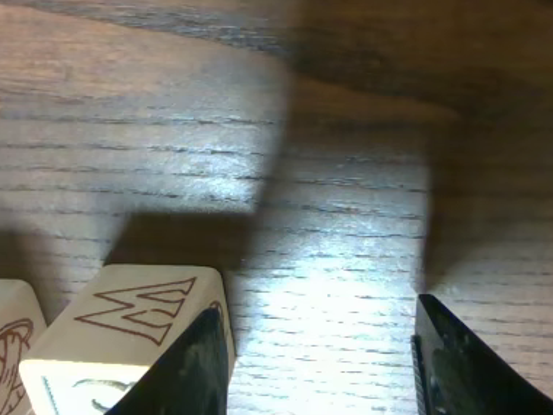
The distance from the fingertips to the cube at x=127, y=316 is 36 millimetres.
